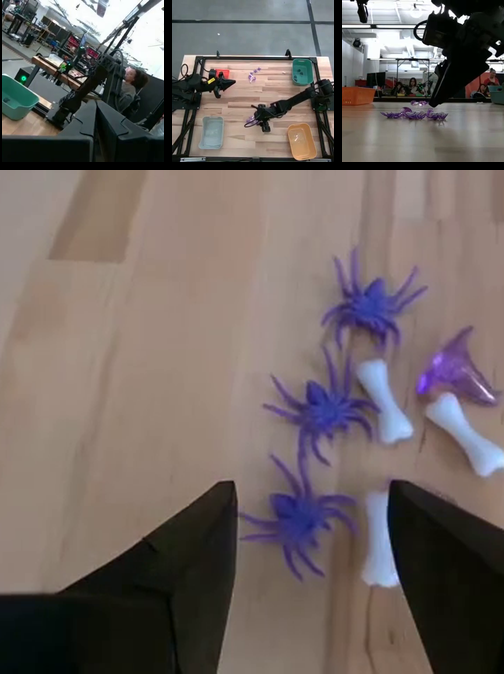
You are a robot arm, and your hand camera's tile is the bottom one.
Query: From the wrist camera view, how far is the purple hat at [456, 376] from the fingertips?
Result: Approximately 2.2 inches
